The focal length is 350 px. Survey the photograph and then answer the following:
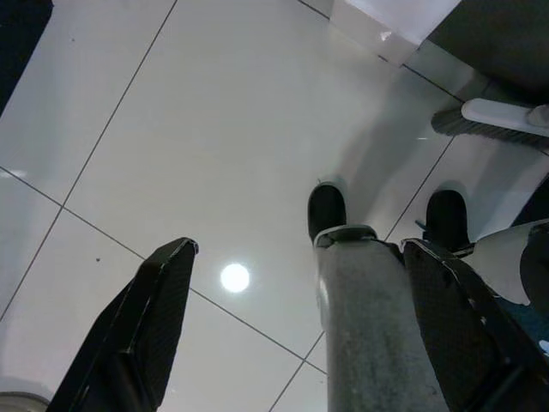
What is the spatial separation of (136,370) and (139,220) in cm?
66.3

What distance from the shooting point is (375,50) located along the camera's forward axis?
61.1 centimetres

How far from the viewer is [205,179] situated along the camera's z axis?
2.196 ft

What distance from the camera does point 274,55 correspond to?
0.639m

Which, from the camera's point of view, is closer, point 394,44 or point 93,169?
point 394,44

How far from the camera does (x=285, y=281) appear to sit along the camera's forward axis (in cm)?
67.9

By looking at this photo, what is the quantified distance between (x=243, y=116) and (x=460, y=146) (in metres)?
0.399

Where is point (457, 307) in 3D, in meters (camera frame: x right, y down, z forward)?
(0.041, 0.024, 0.080)

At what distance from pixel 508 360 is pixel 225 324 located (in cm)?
67.7

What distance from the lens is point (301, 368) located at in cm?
69.2

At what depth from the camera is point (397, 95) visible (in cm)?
63.1

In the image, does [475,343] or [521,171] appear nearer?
[475,343]

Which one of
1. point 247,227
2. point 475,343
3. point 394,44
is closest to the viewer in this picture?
point 475,343

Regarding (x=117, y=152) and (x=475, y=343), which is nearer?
(x=475, y=343)

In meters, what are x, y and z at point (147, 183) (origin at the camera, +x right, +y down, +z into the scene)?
(-0.253, -0.041, 0.680)

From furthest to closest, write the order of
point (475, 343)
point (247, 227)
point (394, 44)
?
point (247, 227)
point (394, 44)
point (475, 343)

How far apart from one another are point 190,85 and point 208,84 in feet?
0.108

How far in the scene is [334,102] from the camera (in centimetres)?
63.9

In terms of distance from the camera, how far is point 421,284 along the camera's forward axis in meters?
0.101

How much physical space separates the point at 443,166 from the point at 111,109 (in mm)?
634

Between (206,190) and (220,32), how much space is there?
0.293 m

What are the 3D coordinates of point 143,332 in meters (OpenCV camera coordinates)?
(-0.027, 0.026, 0.071)

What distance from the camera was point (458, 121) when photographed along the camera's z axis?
60.1cm
